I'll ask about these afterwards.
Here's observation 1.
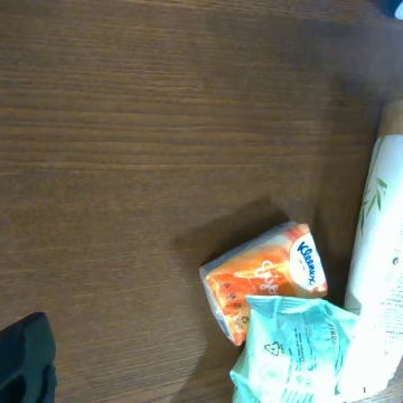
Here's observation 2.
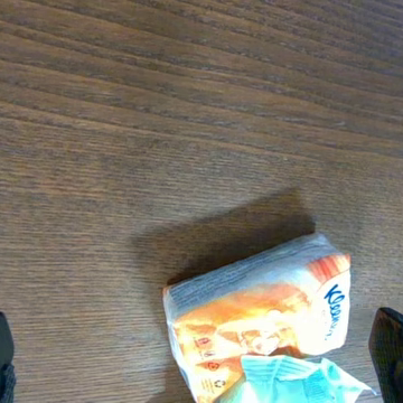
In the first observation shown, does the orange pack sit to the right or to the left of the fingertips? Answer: Right
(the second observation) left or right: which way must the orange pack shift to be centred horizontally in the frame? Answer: Left
